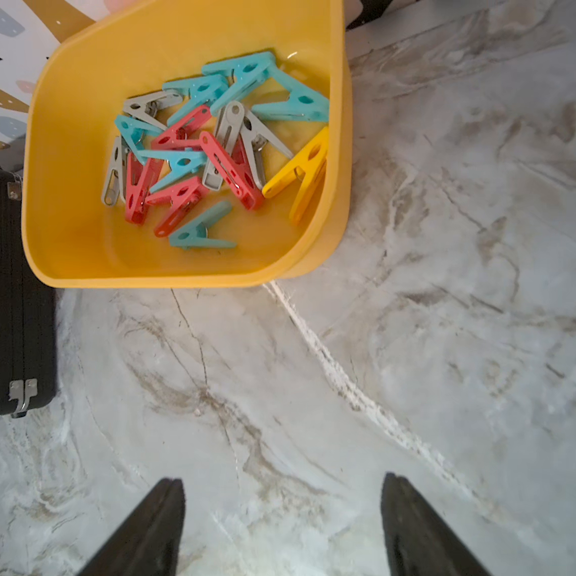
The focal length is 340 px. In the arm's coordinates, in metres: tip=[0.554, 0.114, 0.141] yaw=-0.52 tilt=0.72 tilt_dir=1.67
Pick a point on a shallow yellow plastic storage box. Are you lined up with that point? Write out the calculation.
Shallow yellow plastic storage box: pixel (154, 45)
Going straight down, the gripper lands at: (377, 414)
Offset right in the image ≈ -0.133 m
Offset up in the image ≈ 0.227 m
Image right, in the arm's axes = (cos(yaw), sin(yaw)) = (cos(-0.52), sin(-0.52)) = (0.868, -0.497)
Image up, in the arm's axes = (-sin(yaw), cos(yaw)) = (0.497, 0.868)
Move = offset right × image right + offset up × image up = -0.133 × (0.868, -0.497) + 0.227 × (0.497, 0.868) = (-0.003, 0.263) m
New position = tip + move = (0.554, 0.114) + (-0.003, 0.263) = (0.551, 0.377) m
Distance to move = √((-0.003)² + 0.263²) = 0.263 m
Lined up (within 0.02 m)? 0.263 ≥ 0.02, so no
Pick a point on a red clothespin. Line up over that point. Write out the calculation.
Red clothespin: pixel (232, 167)
Going straight down, the gripper lands at: (377, 414)
Offset right in the image ≈ -0.084 m
Offset up in the image ≈ 0.144 m
Image right, in the arm's axes = (cos(yaw), sin(yaw)) = (cos(-0.52), sin(-0.52)) = (0.868, -0.497)
Image up, in the arm's axes = (-sin(yaw), cos(yaw)) = (0.497, 0.868)
Move = offset right × image right + offset up × image up = -0.084 × (0.868, -0.497) + 0.144 × (0.497, 0.868) = (-0.001, 0.167) m
New position = tip + move = (0.554, 0.114) + (-0.001, 0.167) = (0.553, 0.281) m
Distance to move = √((-0.001)² + 0.167²) = 0.167 m
Lined up before the move (within 0.02 m)? 0.167 ≥ 0.02, so no
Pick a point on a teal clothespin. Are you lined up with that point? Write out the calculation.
Teal clothespin: pixel (188, 236)
Going straight down, the gripper lands at: (377, 414)
Offset right in the image ≈ -0.134 m
Offset up in the image ≈ 0.111 m
Image right, in the arm's axes = (cos(yaw), sin(yaw)) = (cos(-0.52), sin(-0.52)) = (0.868, -0.497)
Image up, in the arm's axes = (-sin(yaw), cos(yaw)) = (0.497, 0.868)
Move = offset right × image right + offset up × image up = -0.134 × (0.868, -0.497) + 0.111 × (0.497, 0.868) = (-0.061, 0.163) m
New position = tip + move = (0.554, 0.114) + (-0.061, 0.163) = (0.493, 0.277) m
Distance to move = √((-0.061)² + 0.163²) = 0.174 m
Lined up (within 0.02 m)? 0.174 ≥ 0.02, so no
